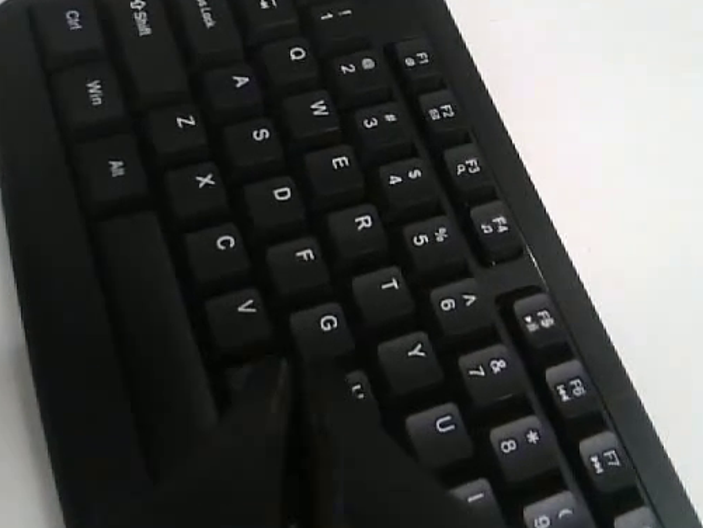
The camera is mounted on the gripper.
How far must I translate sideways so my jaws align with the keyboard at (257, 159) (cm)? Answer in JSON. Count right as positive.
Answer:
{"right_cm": -0.9}
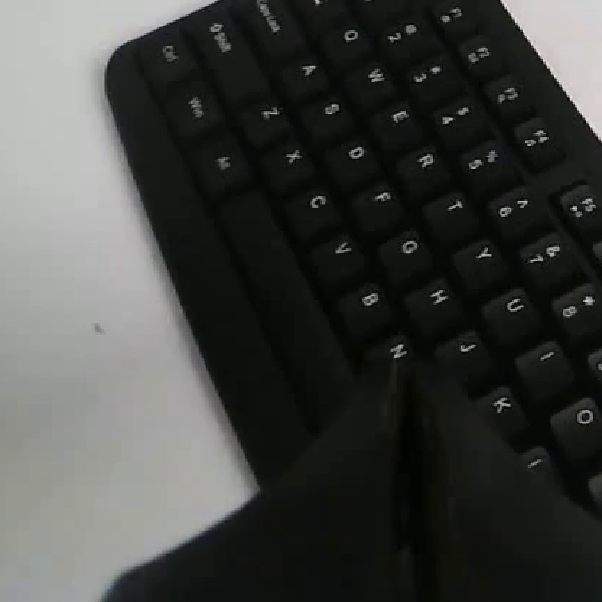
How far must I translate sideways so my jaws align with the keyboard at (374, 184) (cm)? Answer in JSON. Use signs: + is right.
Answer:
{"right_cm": -0.8}
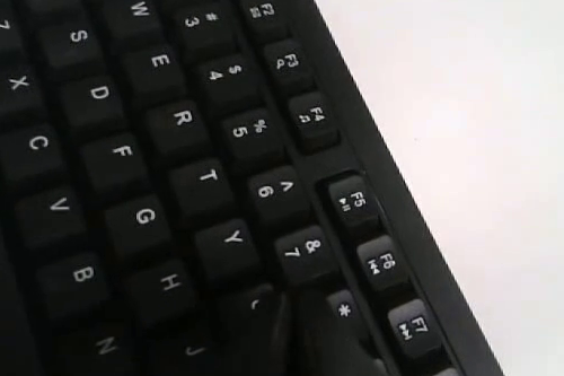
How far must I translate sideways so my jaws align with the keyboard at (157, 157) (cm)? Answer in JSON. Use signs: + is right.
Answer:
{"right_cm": -3.6}
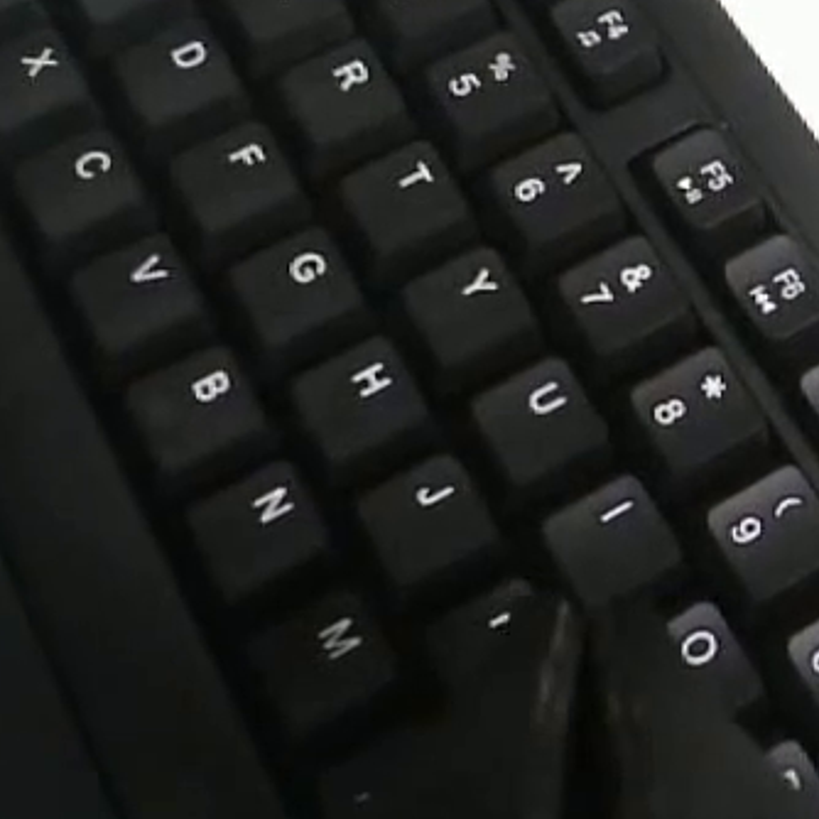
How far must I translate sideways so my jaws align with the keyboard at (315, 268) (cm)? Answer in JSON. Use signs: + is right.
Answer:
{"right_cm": -3.5}
